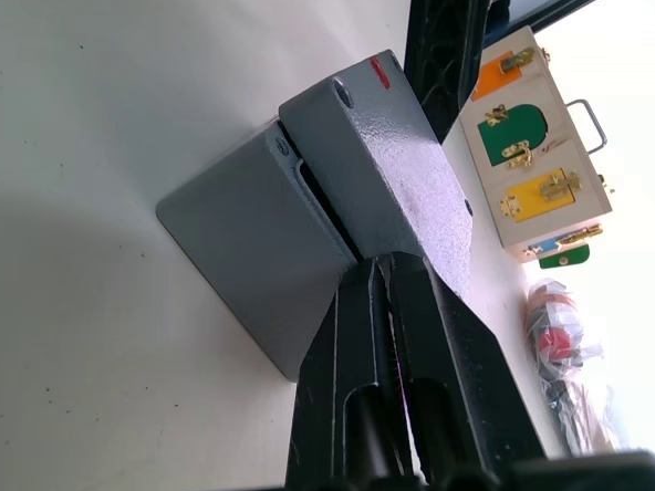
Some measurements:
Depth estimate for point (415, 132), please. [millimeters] 135 mm
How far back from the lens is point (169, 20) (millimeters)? 143 mm
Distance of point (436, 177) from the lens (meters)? 0.137 m
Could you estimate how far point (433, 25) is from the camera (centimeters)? 14.9 cm
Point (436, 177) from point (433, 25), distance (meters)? 0.056 m
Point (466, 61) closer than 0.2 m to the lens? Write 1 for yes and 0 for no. 1
